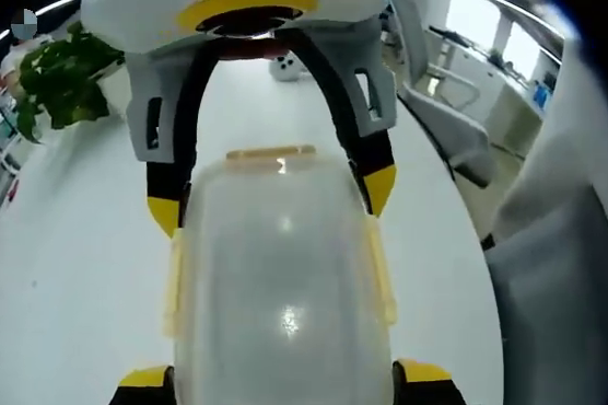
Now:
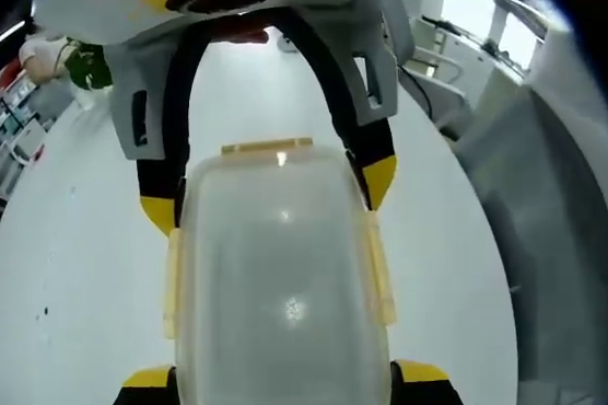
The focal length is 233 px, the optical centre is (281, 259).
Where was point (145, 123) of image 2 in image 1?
on the gripper
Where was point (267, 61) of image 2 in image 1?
[253, 97]
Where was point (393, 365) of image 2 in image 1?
on the gripper
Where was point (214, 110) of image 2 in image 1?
hidden
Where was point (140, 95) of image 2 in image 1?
on the gripper
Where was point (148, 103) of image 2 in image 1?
on the gripper
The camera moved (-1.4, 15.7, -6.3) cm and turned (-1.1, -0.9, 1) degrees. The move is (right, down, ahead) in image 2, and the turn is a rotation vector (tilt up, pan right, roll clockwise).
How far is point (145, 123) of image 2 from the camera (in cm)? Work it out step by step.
In image 1: it moves with the camera, so can't triangulate
Depth ≈ 7.3 cm
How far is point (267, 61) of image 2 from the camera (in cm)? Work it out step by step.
In image 1: (253, 97)
Lens distortion: too large to triangulate
Depth ≈ 35.6 cm
